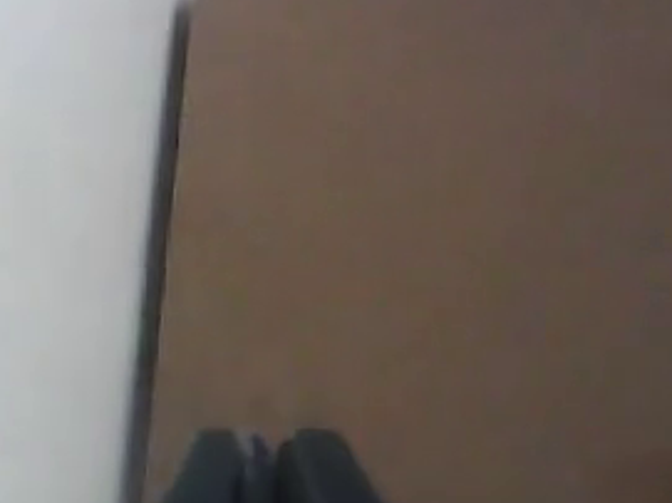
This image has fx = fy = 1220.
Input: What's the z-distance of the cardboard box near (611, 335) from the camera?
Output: Relative to the camera, the cardboard box near (611, 335) sits at a depth of 230 mm.
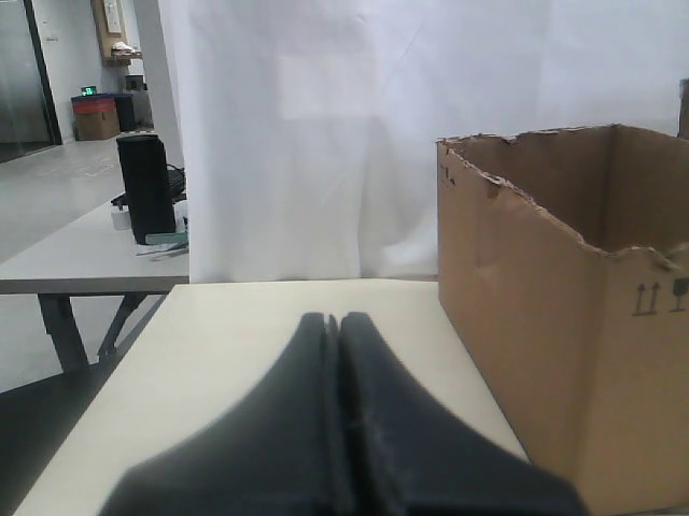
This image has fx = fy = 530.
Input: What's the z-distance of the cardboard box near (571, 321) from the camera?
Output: Relative to the camera, the cardboard box near (571, 321) sits at a depth of 313 mm.
